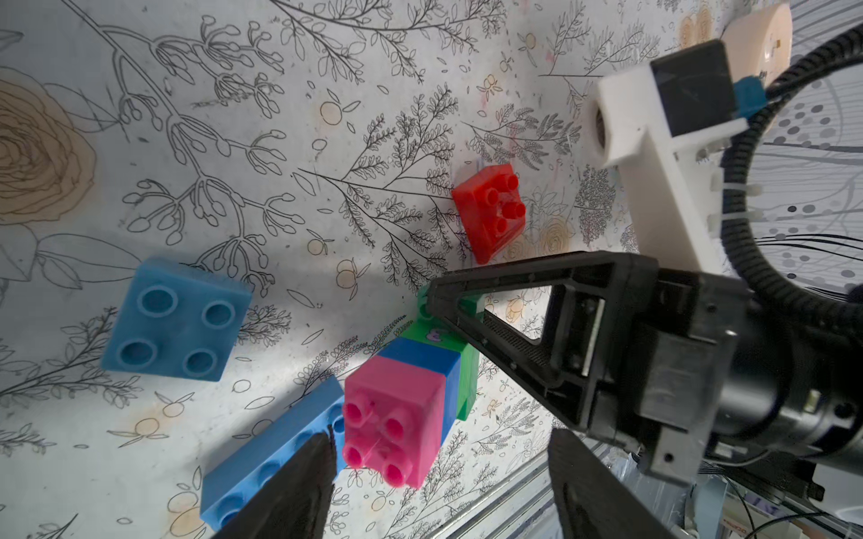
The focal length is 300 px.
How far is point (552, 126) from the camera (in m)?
0.21
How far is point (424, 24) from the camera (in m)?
0.15
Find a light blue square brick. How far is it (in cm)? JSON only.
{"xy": [176, 322], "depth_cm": 9.9}
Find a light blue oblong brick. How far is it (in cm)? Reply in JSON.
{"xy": [275, 457], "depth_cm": 12.5}
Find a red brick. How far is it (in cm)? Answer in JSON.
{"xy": [491, 209], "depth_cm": 16.8}
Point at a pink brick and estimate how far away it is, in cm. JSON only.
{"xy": [394, 421], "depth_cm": 10.3}
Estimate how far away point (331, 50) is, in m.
0.13
